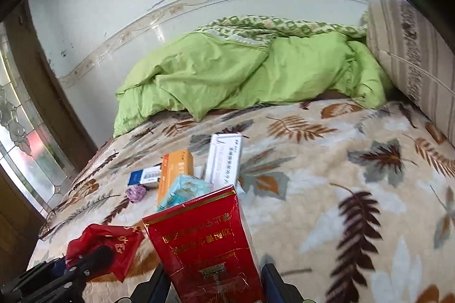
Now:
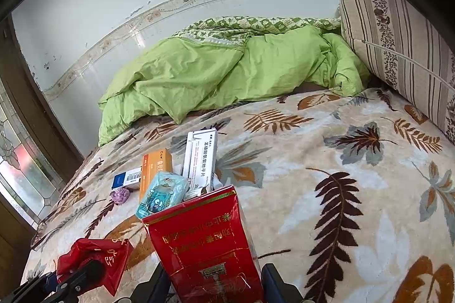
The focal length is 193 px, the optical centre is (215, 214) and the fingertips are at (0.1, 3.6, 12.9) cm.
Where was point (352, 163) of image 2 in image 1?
[375, 182]
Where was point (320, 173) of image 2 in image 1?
[343, 191]
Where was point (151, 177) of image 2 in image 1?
[171, 179]
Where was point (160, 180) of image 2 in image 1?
[181, 183]
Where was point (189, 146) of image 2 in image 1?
[213, 149]
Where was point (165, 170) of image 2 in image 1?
[187, 173]
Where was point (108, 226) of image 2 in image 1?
[122, 224]
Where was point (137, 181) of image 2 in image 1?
[155, 180]
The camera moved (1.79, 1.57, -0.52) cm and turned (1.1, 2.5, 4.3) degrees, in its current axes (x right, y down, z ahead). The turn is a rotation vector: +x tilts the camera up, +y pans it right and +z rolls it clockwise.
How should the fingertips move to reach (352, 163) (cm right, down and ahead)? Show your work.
Match in image 1: (375, 182)
Lens distortion: large, but it mostly cancels out here
Corrected for the turn = (375, 182) rotated by (-1.1, -2.5, -4.3) degrees = (358, 176)
Disparity in y = 176 - 163 = 13 px
Pixels from centre = 176 - 214 = -38 px
Depth = (focal length · move down - pixels from centre · move ahead) / disparity = (193 · 1.57 - (-38) · (-0.52)) / 13 = (303.01 - 19.76) / 13 = 283.25 / 13 = 21.8 cm
Right of the camera ≈ 19.8 cm
Down from the camera ≈ -7.4 cm
From the fingertips = (right, down, depth) - fingertips = (19.8, -7.4, 21.8) - (0.1, 3.6, 12.9) = (19.7, -11.0, 8.9) cm
Between the fingers? no
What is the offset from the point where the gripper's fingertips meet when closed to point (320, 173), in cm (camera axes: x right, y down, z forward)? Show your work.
Match in image 1: (343, 191)
Lens distortion: large, but it mostly cancels out here
Corrected for the turn = (343, 191) rotated by (-1.1, -2.5, -4.3) degrees = (329, 186)
Disparity in y = 186 - 173 = 13 px
Pixels from centre = 186 - 214 = -28 px
Depth = (focal length · move down - pixels from centre · move ahead) / disparity = (193 · 1.57 - (-28) · (-0.52)) / 13 = (303.01 - 14.56) / 13 = 288.45 / 13 = 22.2 cm
Right of the camera ≈ 13.9 cm
Down from the camera ≈ -5.4 cm
From the fingertips = (right, down, depth) - fingertips = (13.9, -5.4, 22.2) - (0.1, 3.6, 12.9) = (13.8, -9.0, 9.3) cm
Between the fingers? no
